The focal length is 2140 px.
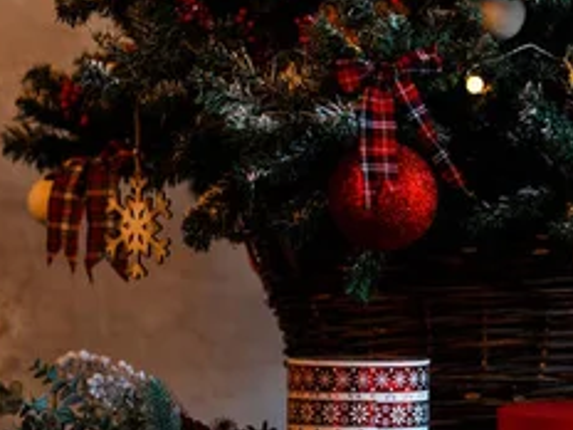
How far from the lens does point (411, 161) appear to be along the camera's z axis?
8.91ft

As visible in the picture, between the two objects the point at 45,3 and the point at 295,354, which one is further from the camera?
the point at 45,3

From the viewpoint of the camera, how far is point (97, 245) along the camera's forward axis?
9.90ft

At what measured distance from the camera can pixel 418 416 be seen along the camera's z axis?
9.31ft

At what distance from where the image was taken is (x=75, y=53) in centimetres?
389

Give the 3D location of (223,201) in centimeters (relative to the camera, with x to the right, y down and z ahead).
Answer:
(-8, -2, 283)

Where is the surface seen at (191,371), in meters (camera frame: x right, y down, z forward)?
(-0.17, 0.28, 3.85)

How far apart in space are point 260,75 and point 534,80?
362 millimetres

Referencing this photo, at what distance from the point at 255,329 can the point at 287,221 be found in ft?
3.53

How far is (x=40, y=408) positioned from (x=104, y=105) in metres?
0.42

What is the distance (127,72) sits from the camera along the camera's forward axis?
2.88 metres

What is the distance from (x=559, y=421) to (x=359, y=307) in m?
0.36

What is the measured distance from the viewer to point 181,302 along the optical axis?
152 inches

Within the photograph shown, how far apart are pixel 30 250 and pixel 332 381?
120 centimetres

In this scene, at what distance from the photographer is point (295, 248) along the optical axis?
2893 millimetres

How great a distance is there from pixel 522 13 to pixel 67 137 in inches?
28.2

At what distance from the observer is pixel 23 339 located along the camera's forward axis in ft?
12.8

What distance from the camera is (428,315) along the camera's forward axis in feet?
9.56

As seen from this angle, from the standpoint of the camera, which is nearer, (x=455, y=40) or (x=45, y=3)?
(x=455, y=40)

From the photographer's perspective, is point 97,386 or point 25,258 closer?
point 97,386

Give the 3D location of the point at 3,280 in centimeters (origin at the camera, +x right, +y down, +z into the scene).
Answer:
(-51, 12, 390)
